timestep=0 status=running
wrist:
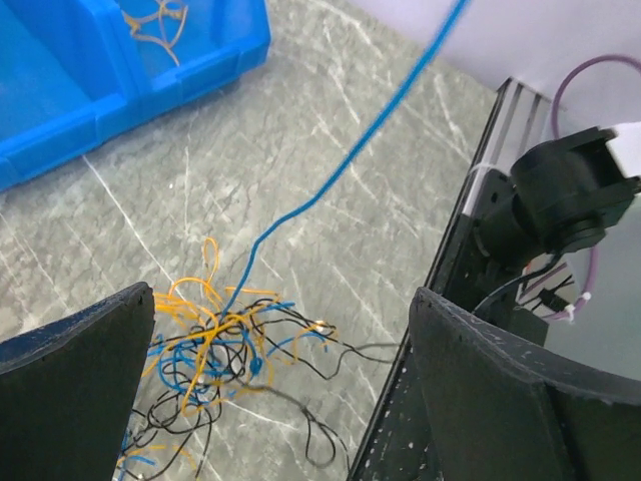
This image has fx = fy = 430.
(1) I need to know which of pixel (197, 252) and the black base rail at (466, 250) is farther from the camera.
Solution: black base rail at (466, 250)
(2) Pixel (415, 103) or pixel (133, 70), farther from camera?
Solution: pixel (415, 103)
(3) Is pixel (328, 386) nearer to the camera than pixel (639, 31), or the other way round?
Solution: pixel (328, 386)
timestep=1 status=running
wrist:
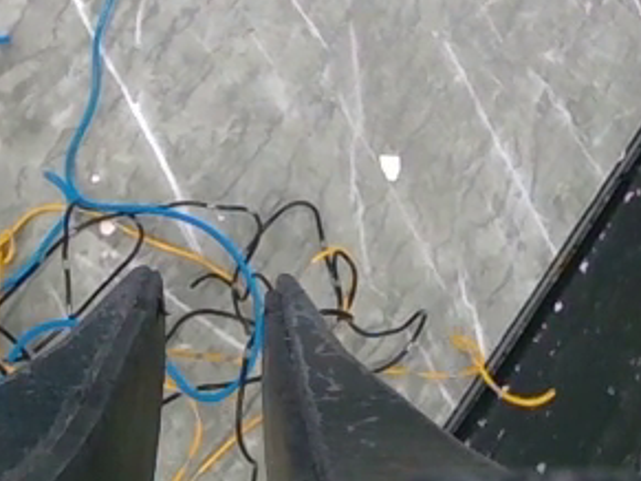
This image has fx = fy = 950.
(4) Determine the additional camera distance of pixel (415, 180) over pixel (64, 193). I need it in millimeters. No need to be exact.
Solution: 51
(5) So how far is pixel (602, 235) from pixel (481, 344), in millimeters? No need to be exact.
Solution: 72
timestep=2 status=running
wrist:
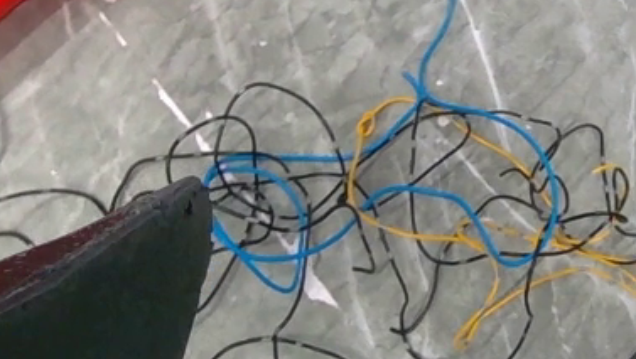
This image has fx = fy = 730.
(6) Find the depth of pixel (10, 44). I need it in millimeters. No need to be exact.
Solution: 295
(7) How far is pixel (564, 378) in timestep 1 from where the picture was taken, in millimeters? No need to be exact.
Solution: 362
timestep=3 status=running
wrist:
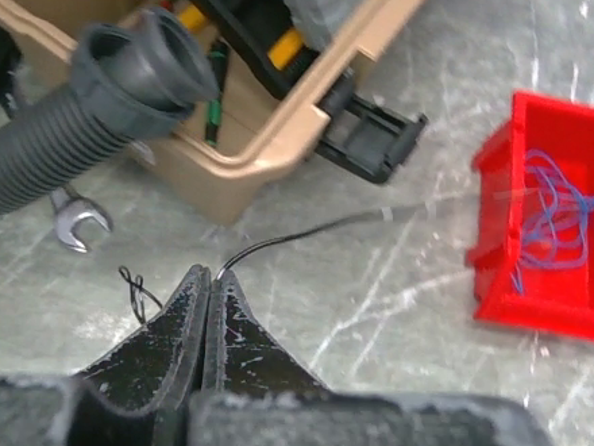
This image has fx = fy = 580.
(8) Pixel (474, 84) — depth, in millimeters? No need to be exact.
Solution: 573
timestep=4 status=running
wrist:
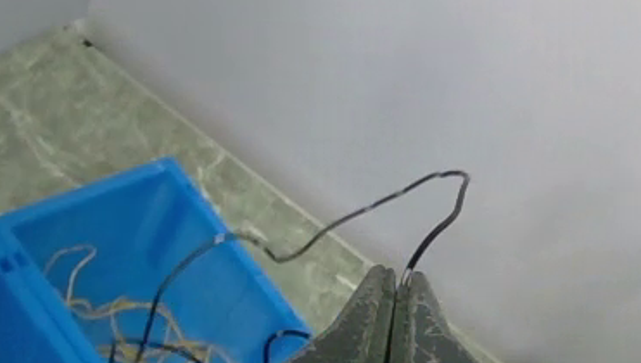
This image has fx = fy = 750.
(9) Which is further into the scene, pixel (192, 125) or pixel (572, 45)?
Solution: pixel (192, 125)
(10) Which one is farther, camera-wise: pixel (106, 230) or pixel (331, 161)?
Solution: pixel (331, 161)
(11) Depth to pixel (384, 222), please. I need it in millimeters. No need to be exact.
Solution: 813
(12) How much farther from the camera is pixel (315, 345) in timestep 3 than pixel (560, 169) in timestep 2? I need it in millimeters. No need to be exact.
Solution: 162
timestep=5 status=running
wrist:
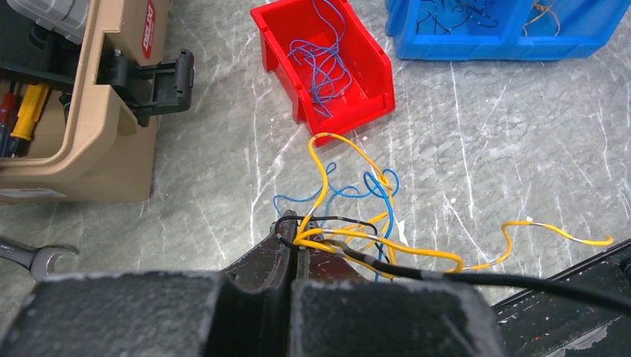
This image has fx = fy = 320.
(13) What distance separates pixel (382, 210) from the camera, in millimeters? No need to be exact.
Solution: 409
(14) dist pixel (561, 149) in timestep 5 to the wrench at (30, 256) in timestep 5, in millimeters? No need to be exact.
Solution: 694
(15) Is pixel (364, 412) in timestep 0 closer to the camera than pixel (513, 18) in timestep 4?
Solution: Yep.
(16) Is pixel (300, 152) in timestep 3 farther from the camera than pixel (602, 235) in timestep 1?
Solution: Nope.
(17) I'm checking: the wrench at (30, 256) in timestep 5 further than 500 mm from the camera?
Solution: Nope.
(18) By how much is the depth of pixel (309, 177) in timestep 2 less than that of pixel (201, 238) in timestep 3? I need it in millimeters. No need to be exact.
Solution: 186
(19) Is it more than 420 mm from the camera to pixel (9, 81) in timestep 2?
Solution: Nope.
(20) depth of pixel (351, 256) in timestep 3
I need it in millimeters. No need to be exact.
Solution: 501
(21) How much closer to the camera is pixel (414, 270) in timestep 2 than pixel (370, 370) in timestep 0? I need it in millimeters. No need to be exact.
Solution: 67
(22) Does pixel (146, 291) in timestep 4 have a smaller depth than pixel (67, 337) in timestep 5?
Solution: Nope.
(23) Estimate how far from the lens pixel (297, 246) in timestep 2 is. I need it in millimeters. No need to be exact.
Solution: 298
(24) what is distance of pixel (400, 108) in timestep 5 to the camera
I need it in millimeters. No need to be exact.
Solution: 458
